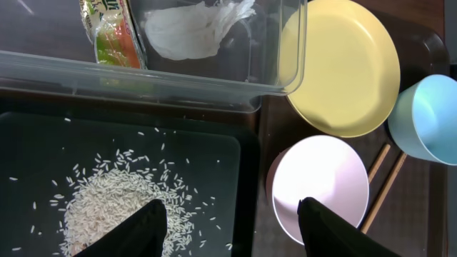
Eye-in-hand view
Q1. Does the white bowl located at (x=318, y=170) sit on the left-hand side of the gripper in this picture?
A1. No

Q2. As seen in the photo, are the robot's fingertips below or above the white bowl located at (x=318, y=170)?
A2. Below

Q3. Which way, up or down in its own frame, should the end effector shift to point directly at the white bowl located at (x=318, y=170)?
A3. Down

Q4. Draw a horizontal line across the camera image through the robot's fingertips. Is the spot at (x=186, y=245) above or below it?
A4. Below

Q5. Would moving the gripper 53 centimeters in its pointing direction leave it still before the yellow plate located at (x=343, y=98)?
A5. No

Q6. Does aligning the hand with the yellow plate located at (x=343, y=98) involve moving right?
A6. Yes

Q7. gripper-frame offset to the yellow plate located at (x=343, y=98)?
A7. Right 0.156 meters, down 0.030 meters and forward 0.232 meters

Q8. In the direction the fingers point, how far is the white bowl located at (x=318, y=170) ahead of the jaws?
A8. 0.170 meters

